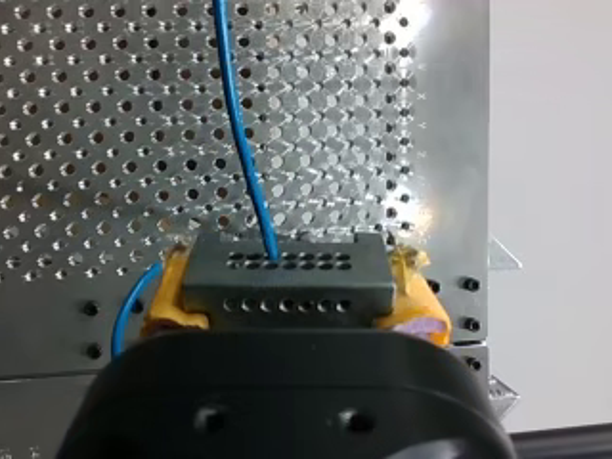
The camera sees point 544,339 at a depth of 48 cm.
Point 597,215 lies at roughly 46 cm from the camera.
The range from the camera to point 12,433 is 39 cm.
